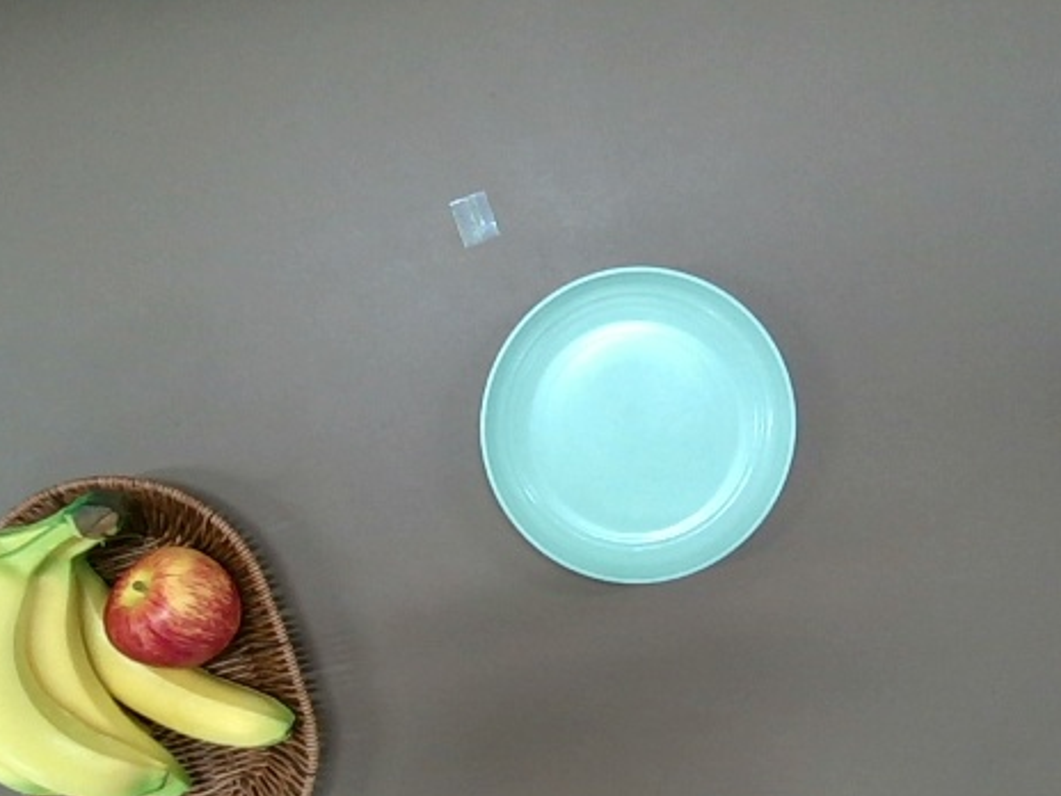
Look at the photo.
Operator: Compared to 40 centimetres, is the pale green plate wider?
Robot: no
Operator: I'd like to know the distance between the red apple located at (170, 605) and the woven basket located at (270, 648). (Unit: centimeters) No need to be exact. Leave out the unit.
Robot: 7
